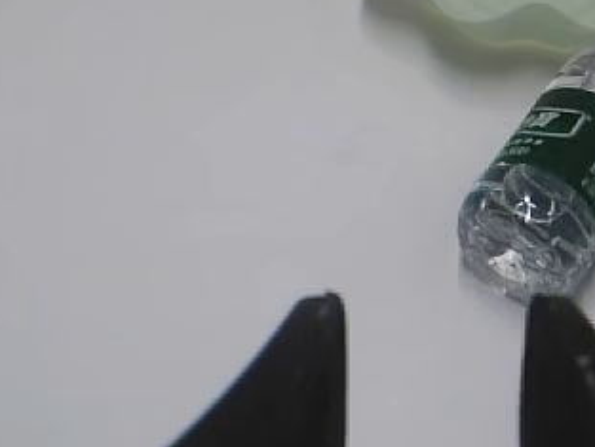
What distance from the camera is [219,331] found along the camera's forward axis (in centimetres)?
41.0

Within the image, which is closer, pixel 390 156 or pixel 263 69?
pixel 390 156

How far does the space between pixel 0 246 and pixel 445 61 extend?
0.237 metres

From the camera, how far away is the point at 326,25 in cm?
51.8

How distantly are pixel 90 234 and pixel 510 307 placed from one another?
0.192m

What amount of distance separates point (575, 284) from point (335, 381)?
301 millimetres

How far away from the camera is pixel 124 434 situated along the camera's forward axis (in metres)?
0.387

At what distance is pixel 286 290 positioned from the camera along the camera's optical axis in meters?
0.419

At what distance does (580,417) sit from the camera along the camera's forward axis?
3.46 inches

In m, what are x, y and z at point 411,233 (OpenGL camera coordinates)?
(0.052, -0.005, -0.432)

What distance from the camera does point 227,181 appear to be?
0.456m

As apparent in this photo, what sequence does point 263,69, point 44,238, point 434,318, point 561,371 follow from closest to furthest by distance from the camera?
1. point 561,371
2. point 434,318
3. point 44,238
4. point 263,69

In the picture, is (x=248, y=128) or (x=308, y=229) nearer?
(x=308, y=229)

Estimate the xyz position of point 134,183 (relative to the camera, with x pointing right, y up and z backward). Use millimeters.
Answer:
(-77, 20, -460)

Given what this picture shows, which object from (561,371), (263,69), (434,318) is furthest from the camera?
(263,69)

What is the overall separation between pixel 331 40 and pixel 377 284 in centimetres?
15.8

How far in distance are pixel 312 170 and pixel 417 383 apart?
121mm

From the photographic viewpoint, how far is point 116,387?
399 mm

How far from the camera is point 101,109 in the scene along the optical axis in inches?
19.25

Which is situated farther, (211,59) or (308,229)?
(211,59)

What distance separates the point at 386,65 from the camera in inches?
19.52

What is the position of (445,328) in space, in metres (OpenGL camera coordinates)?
(0.063, -0.045, -0.402)

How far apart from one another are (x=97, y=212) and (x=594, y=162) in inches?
8.92
